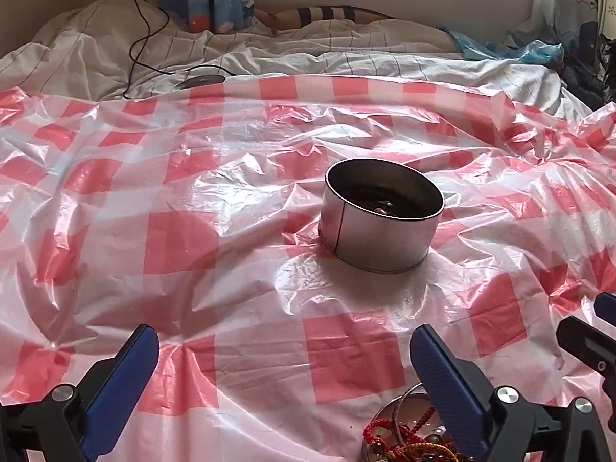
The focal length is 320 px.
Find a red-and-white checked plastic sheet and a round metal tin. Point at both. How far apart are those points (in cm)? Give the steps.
Red-and-white checked plastic sheet: pixel (183, 234), depth ≈ 23.1 cm
Round metal tin: pixel (380, 226), depth ≈ 21.0 cm
Difference in the image plane ≈ 14.2 cm
Depth difference = 23.1 - 21.0 = 2.1 cm
Distance = √(difference in the image plane² + depth difference²) = √(14.2² + 2.1²) = 14.4 cm
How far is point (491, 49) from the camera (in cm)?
86.8
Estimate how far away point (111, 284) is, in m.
0.202
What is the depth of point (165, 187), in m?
0.272
